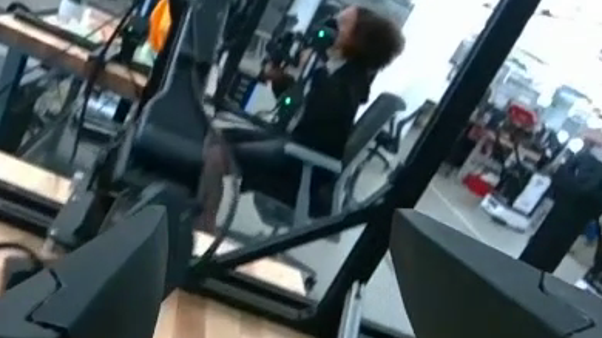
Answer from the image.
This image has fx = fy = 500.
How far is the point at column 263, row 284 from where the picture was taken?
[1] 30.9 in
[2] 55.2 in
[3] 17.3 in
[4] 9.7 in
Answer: [1] 30.9 in
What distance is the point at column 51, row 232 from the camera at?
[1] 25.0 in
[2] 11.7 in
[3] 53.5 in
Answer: [1] 25.0 in
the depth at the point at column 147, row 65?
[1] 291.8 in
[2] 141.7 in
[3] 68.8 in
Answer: [3] 68.8 in
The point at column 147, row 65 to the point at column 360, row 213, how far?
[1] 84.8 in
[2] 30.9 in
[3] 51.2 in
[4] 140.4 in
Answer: [3] 51.2 in
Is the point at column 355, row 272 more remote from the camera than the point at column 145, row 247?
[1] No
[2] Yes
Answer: [2] Yes
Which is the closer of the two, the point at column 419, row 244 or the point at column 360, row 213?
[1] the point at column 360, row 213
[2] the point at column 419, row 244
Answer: [2] the point at column 419, row 244
